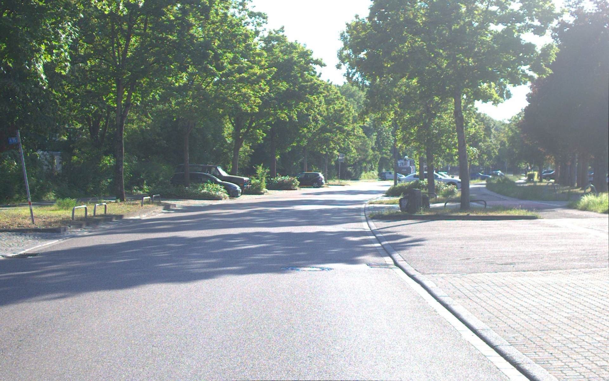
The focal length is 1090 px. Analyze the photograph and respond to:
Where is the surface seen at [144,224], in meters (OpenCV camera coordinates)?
(-4.63, 1.11, 31.83)

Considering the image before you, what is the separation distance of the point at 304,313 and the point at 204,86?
148 feet

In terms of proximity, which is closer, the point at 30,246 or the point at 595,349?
the point at 595,349

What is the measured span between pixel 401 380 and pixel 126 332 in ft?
10.5

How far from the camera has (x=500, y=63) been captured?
3385 cm

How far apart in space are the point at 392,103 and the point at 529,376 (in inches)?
1587

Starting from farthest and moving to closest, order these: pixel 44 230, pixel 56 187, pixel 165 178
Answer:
pixel 165 178, pixel 56 187, pixel 44 230

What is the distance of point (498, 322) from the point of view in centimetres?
1140

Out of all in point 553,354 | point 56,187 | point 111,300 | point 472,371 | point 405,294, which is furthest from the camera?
point 56,187

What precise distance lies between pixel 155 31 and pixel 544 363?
1443 inches

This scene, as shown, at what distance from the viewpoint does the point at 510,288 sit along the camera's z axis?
576 inches

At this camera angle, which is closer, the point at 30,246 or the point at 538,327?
the point at 538,327

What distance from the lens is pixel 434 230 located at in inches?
1100

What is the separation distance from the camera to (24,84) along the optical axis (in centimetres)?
3671

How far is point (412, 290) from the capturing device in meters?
14.7

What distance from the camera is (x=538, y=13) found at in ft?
115

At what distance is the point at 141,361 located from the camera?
877 cm

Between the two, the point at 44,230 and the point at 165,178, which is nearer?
the point at 44,230

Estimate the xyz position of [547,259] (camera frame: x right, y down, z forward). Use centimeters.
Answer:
(423, 125, 1876)

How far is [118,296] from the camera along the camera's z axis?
13.3m

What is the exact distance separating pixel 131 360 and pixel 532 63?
1067 inches

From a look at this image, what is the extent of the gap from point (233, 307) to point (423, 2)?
2636 centimetres

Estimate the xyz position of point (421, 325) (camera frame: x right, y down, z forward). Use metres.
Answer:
(1.21, 1.41, 11.09)
